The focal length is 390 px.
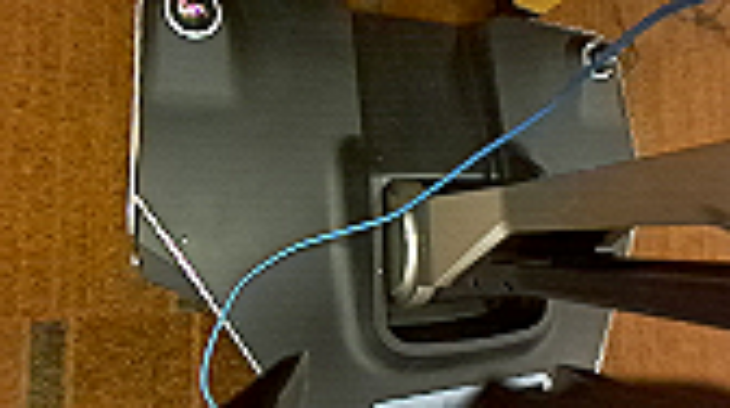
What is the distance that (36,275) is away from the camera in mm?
589

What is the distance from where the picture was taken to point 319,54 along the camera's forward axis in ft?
1.45

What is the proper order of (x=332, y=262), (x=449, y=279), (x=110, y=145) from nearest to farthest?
1. (x=449, y=279)
2. (x=332, y=262)
3. (x=110, y=145)

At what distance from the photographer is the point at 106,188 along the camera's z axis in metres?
0.62

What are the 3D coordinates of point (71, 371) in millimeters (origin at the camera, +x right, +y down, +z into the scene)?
(-444, 253, 596)

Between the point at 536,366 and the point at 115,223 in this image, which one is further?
the point at 115,223

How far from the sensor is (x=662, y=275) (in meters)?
0.20

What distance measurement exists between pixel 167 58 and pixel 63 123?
34.0 centimetres

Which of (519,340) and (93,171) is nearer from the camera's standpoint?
(519,340)

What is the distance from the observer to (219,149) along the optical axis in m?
0.40

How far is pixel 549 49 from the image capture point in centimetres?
55.9

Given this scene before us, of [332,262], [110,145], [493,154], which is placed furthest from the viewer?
[110,145]

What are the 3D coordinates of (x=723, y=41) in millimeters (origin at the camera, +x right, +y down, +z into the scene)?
(1014, -463, 1112)

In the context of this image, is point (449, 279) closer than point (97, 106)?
Yes

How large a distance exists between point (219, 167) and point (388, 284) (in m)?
0.20

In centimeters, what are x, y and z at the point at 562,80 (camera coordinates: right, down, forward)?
(28.0, -17.6, 55.6)

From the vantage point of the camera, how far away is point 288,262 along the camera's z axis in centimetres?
38.9

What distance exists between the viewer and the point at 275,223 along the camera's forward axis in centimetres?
39.6

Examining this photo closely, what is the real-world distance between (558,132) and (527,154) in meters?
0.06

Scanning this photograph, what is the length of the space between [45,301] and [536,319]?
27.10 inches

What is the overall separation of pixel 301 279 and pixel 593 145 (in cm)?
44.9

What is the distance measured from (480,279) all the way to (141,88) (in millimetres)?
362

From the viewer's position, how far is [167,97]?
1.284 feet
